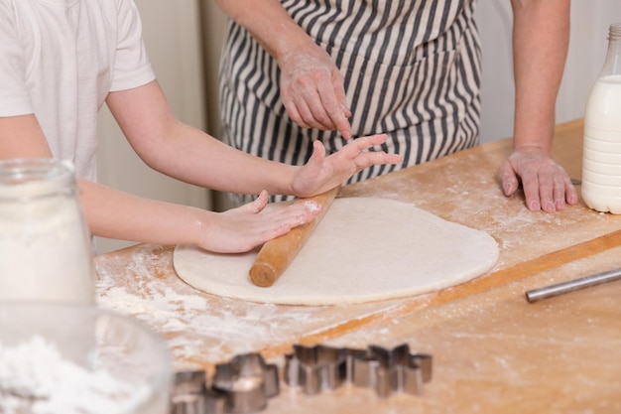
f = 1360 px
The point at (418, 304) and the point at (616, 108): which one is nearer to the camera?
1) the point at (418, 304)
2) the point at (616, 108)
1) the point at (418, 304)
I'd like to know the distance between the rolled dough seen at (352, 257) and the wooden rolling pin seen at (287, 244).
1) 0.66 m
2) 0.33 m
3) 0.08 m
4) 0.16 m
3) 0.08 m
For this image, determine the depth of the wooden rolling pin seen at (287, 244).
1) 6.38 m
2) 1.60 m
3) 3.19 m
2) 1.60 m
Any idea how far the point at (418, 304) is from the point at (616, 108)?
1) 0.43 m
2) 0.22 m
1) 0.43 m
Looking at this photo, what's the depth of the rolled dough seen at (352, 257)?
1) 1.62 m
2) 2.57 m
1) 1.62 m
